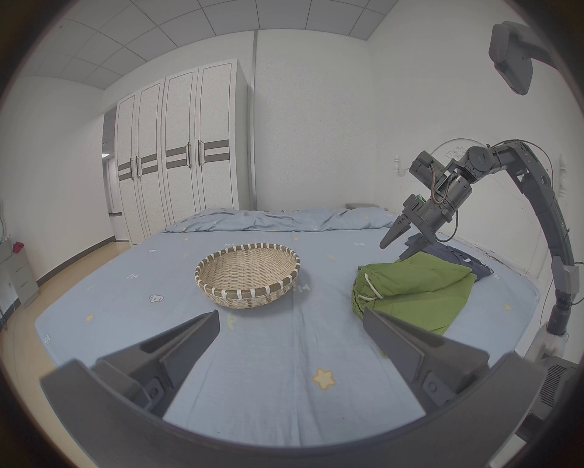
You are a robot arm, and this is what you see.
**How far from the camera would you say the spot at pixel (262, 247) is?
A. 36.2 centimetres
B. 17.2 centimetres
C. 25.0 centimetres
D. 52.5 centimetres**
D

**Using depth, how far is the spot at pixel (266, 122) from the spot at pixel (292, 232)?
A. 307.7 centimetres
B. 152.6 centimetres
C. 1251.3 centimetres
D. 620.5 centimetres**
B

**which one closer to camera, the spot at pixel (320, 233) or the spot at pixel (197, 216)?
A. the spot at pixel (320, 233)
B. the spot at pixel (197, 216)**
A

**In terms of distance from the camera, by what margin does the spot at pixel (266, 122) exceed the spot at pixel (292, 232)?
A. 156.0 centimetres
B. 34.0 centimetres
C. 334.0 centimetres
D. 72.9 centimetres**
D

